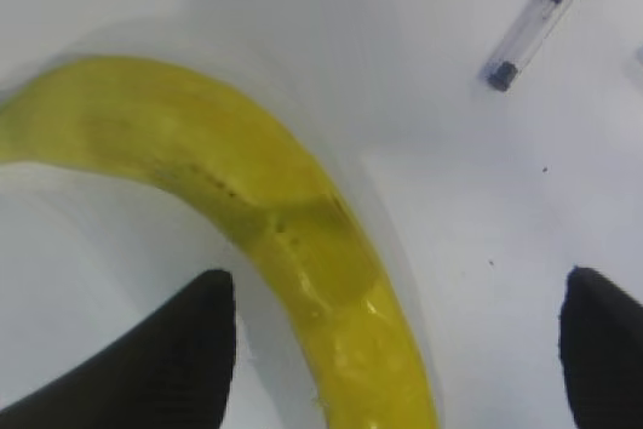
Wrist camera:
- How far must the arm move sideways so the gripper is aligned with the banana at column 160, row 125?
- 62 millimeters to the left
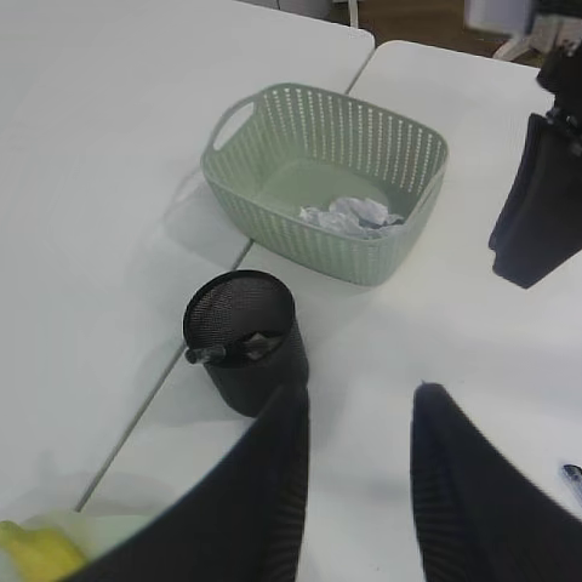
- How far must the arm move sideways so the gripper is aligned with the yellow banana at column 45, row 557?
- 201 millimeters to the left
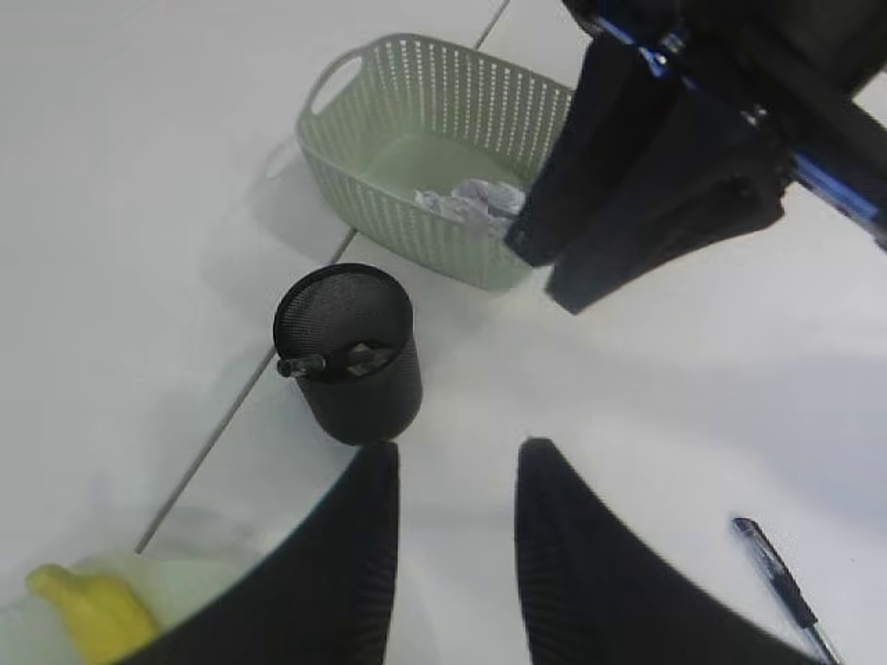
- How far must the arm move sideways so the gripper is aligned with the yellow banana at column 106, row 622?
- 183 millimeters to the left
